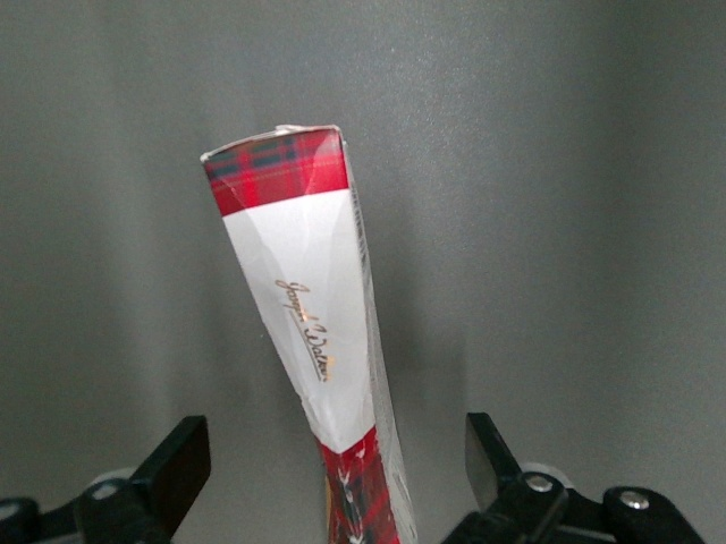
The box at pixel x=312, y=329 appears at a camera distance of 12.9 centimeters.
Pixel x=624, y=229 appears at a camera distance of 23.0 centimeters.
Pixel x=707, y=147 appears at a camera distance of 22.3 centimeters.
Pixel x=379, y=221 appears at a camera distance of 23.0 centimeters.
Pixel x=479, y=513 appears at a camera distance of 8.6 centimeters.
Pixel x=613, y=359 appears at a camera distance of 24.2 centimeters.
